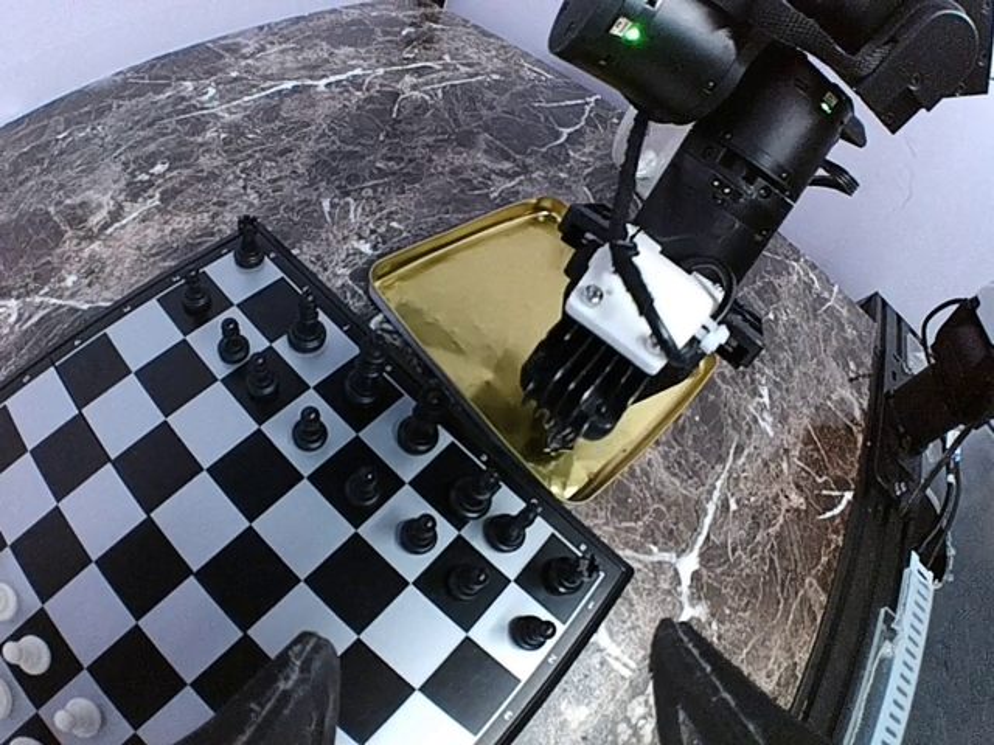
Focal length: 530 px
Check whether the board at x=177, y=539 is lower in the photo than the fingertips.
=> No.
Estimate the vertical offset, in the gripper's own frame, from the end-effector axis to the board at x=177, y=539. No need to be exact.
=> The up/down move of the end effector in its own frame that lines it up with the board at x=177, y=539 is 5 centimetres down.
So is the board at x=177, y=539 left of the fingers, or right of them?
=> For the board, it's left.
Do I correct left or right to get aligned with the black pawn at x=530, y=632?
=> For the black pawn at x=530, y=632, it's right.
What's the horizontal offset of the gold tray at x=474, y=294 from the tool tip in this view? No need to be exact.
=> 1 centimetre left, approximately.
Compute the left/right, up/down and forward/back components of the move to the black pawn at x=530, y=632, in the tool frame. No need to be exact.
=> You'd move 2 centimetres to the right, 9 centimetres down and 8 centimetres forward.
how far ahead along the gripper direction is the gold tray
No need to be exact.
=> 25 centimetres in the pointing direction.
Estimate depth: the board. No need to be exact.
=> Roughly 19 centimetres.
